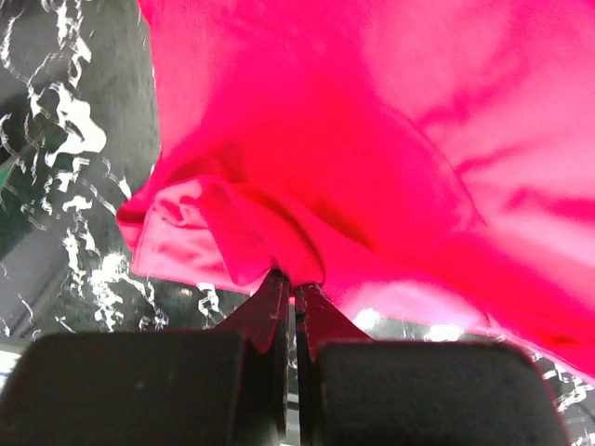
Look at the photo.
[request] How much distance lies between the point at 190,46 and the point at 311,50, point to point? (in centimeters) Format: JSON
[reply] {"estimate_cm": 5.8}
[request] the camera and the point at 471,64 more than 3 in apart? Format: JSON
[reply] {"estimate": true}
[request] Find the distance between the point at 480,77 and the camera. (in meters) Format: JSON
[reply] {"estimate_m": 0.169}
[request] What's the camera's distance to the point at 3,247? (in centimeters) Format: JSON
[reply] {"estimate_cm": 28.4}
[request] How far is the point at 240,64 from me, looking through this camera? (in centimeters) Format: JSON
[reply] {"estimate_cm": 17.2}
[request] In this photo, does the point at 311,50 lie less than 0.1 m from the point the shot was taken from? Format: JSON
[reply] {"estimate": false}
